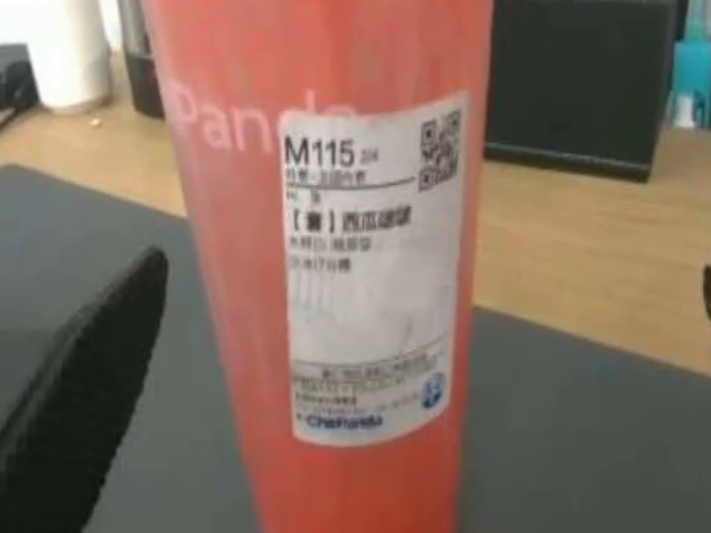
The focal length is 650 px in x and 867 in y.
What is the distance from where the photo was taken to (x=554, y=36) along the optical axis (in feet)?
1.32

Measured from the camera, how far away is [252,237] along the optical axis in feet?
0.41

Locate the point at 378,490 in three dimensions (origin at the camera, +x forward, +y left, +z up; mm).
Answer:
(149, -5, -39)

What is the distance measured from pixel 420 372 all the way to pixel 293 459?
1.31 inches

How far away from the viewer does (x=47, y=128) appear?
0.59 meters

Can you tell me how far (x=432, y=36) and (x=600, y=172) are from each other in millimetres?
342

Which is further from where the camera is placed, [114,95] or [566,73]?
[114,95]

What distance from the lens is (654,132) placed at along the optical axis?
0.40 meters

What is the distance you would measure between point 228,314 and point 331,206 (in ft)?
0.12

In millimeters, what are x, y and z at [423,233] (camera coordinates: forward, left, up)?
(126, -13, 5)

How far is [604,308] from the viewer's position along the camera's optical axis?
1.010ft

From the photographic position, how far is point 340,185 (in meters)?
0.12

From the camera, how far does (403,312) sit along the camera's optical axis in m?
0.13

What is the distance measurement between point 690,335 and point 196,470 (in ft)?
0.72

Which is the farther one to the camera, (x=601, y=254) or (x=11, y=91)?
(x=11, y=91)

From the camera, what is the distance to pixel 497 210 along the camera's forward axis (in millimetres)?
394

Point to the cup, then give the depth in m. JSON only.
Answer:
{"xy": [327, 230], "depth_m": 0.120}

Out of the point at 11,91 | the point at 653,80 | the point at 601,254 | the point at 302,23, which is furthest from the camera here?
the point at 11,91
